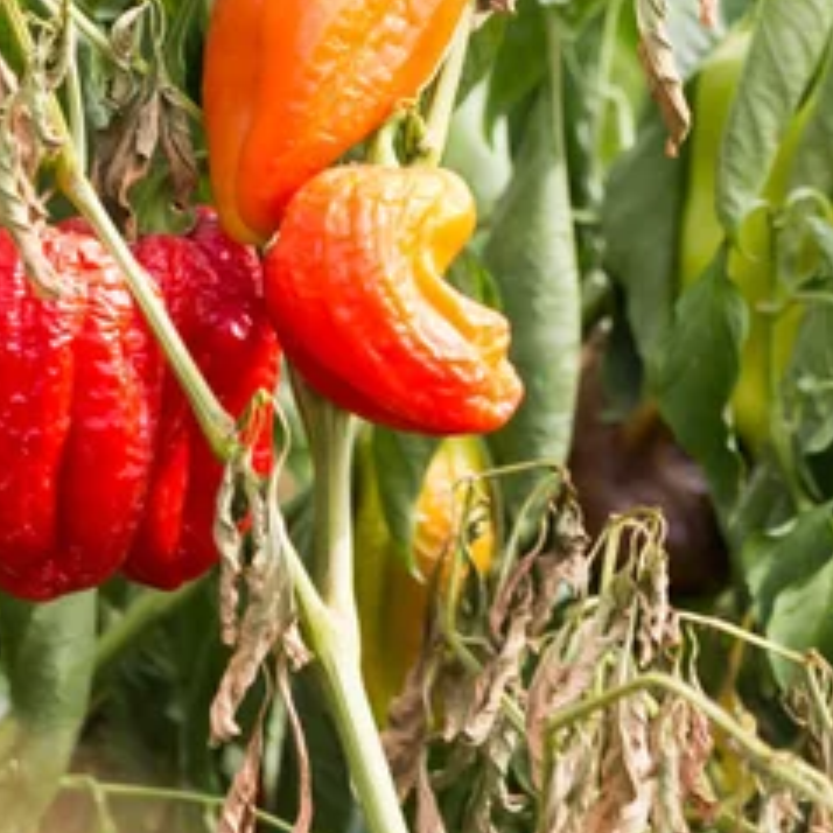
Please report the distance between the lens and the wrinkled red pepper at [75, 404]. [meters] Number only.
=> 1.23
Tell me how far into the scene the ripening pepper at [323, 26] sits, measured from the camera. [meters] Number only.
=> 1.18
